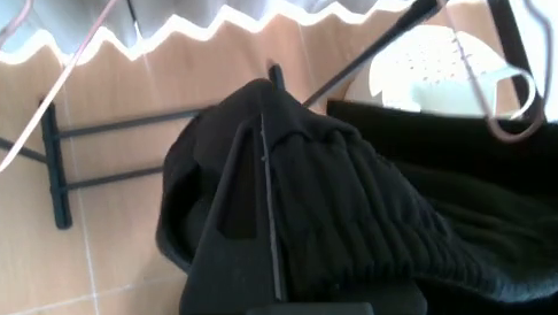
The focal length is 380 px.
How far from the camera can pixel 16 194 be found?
1.083 meters

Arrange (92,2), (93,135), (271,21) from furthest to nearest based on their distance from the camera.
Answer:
(271,21)
(93,135)
(92,2)

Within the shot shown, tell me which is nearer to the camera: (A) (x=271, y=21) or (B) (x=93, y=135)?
(B) (x=93, y=135)

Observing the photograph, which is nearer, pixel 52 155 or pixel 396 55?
pixel 52 155

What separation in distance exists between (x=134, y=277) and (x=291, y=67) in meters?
0.869

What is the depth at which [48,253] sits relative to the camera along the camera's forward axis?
3.563ft

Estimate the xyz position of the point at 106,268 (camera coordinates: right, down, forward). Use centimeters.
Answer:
(-52.5, 33.6, 112.0)

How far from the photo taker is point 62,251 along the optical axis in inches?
43.17

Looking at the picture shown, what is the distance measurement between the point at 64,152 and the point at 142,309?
543 mm

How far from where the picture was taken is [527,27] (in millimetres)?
1471

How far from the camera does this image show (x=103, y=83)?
1188 millimetres

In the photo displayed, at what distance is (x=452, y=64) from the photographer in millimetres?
1267

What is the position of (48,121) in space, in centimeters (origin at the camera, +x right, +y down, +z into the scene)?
(-71.5, -11.2, 111.4)

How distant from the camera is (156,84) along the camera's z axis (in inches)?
48.34

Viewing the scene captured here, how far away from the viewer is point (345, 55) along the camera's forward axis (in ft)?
4.621

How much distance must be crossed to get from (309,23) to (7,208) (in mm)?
1173

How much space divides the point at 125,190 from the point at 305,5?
2.862ft

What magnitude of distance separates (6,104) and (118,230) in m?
0.532

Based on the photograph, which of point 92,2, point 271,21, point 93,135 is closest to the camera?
point 92,2

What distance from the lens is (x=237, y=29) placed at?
1.320 m

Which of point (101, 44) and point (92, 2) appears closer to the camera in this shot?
point (92, 2)

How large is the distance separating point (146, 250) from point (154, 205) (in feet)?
0.455

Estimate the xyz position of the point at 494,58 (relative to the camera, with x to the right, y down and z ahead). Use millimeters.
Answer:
(634, -296, 1151)
